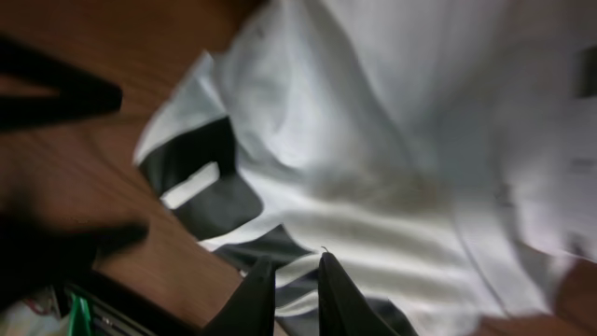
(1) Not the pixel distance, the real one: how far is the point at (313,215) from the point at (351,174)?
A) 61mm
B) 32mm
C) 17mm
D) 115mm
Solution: B
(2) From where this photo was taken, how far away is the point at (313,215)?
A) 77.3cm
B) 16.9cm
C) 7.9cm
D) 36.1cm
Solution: B
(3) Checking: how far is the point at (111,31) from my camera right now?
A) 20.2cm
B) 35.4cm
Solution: A
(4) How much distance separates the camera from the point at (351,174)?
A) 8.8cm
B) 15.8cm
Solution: B
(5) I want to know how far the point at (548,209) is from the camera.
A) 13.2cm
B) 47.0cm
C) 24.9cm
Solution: A
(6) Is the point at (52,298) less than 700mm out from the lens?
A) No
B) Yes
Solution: B
